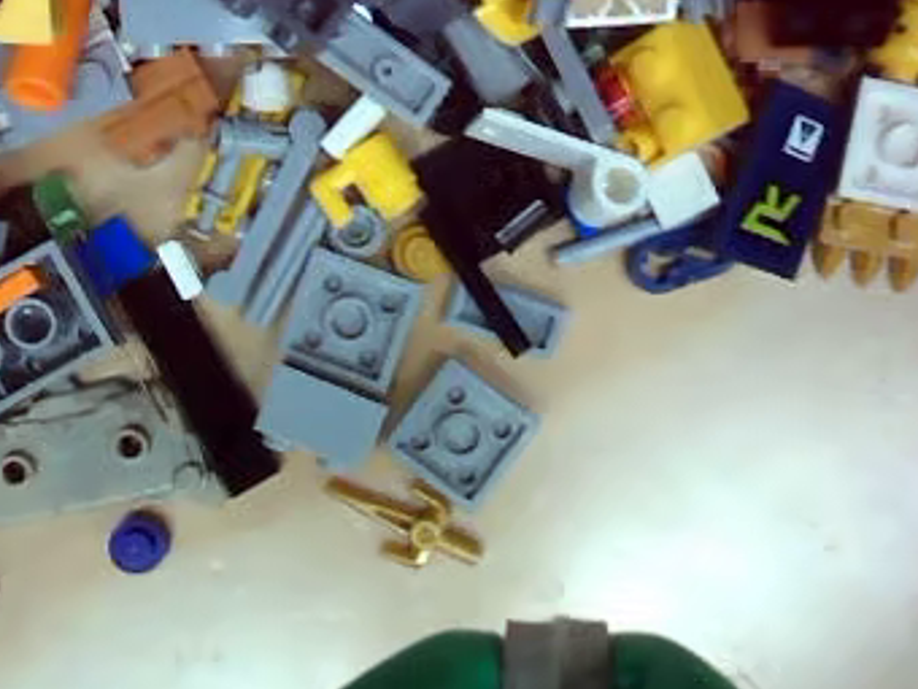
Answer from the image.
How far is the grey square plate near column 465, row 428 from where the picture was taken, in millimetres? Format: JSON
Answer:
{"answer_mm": 140}
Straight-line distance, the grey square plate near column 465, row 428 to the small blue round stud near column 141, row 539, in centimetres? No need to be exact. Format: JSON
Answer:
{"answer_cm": 5}
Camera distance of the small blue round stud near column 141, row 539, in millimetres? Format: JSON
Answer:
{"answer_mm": 136}
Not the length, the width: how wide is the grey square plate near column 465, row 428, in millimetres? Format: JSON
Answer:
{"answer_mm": 17}
